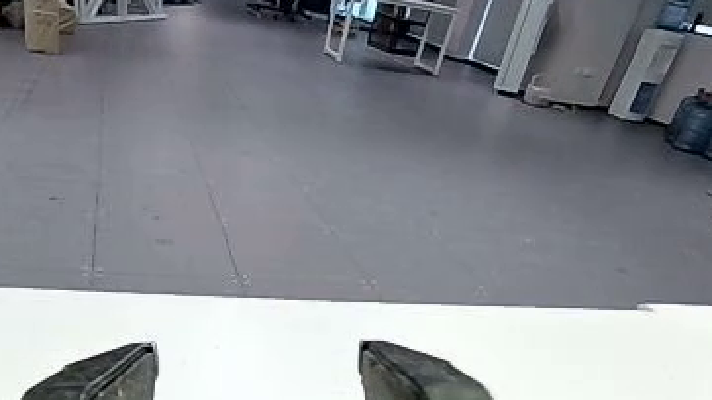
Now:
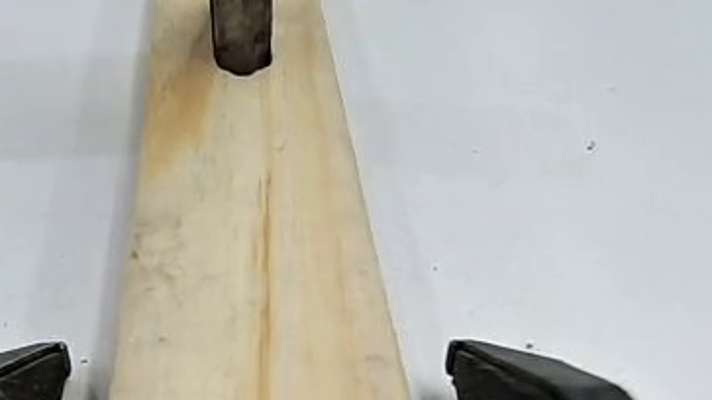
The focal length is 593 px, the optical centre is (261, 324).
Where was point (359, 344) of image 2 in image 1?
out of view
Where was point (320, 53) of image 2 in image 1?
out of view
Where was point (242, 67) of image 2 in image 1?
out of view
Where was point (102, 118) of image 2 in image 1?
out of view
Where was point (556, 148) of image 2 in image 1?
out of view
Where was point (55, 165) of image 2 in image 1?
out of view
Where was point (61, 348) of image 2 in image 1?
on the gripper
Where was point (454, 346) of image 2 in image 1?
on the gripper
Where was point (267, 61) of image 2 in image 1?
out of view
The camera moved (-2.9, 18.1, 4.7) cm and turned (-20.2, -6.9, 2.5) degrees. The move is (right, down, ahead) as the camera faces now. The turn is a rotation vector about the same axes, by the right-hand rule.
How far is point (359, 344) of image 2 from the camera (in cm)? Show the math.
Same point in image 1: out of view, so can't triangulate
Estimated depth ≈ 8.1 cm
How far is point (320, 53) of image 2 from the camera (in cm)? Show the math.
Same point in image 1: out of view, so can't triangulate
Estimated depth ≈ 11.6 cm
